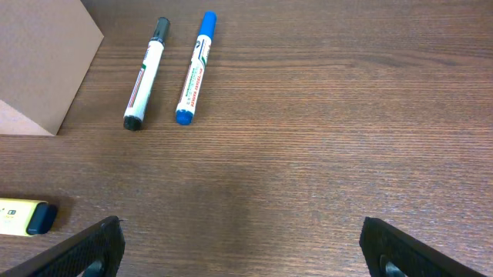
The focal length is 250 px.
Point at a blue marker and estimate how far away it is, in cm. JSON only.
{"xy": [196, 68], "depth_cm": 23.6}
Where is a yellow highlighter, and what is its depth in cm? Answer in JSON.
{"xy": [23, 218], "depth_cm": 18.2}
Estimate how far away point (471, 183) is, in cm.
18.5
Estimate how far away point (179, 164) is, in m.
0.208
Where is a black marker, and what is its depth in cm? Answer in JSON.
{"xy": [145, 74], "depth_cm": 23.9}
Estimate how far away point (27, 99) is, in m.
0.200
